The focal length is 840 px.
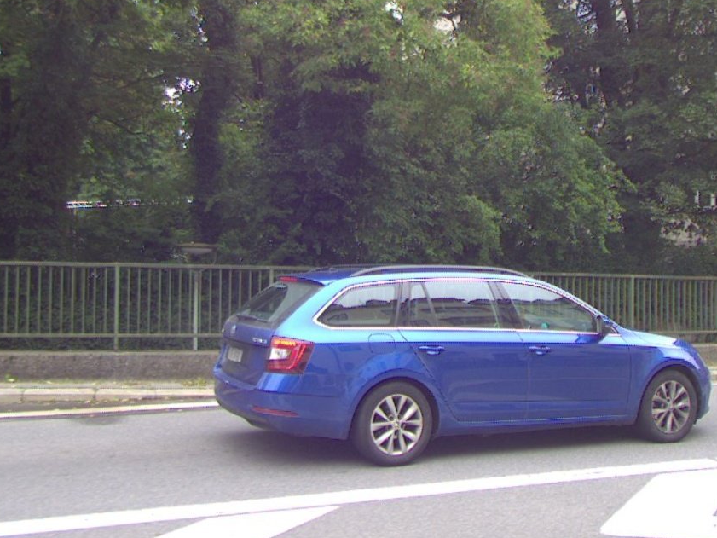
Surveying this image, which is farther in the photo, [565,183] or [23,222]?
[565,183]

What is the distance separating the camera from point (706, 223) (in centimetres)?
2773

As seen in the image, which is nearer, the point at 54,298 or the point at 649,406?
the point at 649,406

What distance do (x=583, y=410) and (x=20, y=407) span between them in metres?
5.31

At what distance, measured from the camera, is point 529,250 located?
19.3 m

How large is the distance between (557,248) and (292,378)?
1515 centimetres

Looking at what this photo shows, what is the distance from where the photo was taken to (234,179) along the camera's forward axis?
56.4ft

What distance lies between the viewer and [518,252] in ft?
63.9

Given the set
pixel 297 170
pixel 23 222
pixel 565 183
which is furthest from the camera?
pixel 565 183

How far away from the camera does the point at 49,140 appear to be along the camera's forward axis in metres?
15.0

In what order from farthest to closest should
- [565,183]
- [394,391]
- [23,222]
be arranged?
[565,183], [23,222], [394,391]

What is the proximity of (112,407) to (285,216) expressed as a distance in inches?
352

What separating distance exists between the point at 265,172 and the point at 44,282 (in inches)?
187

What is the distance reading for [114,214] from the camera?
15.9 m

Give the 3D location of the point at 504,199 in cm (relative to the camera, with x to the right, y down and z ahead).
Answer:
(307, -143, 1803)

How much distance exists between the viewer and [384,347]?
6.27m

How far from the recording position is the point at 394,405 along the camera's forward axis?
628 centimetres

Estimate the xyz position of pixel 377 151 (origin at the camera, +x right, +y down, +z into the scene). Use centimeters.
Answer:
(36, -223, 1663)

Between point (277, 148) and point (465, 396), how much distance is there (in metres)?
11.1

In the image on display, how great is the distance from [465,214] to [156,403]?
35.4 ft

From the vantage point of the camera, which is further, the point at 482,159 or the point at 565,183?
the point at 565,183

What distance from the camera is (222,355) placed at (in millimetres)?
5971

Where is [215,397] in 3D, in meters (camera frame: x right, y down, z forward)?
(-1.01, 0.87, 5.86)
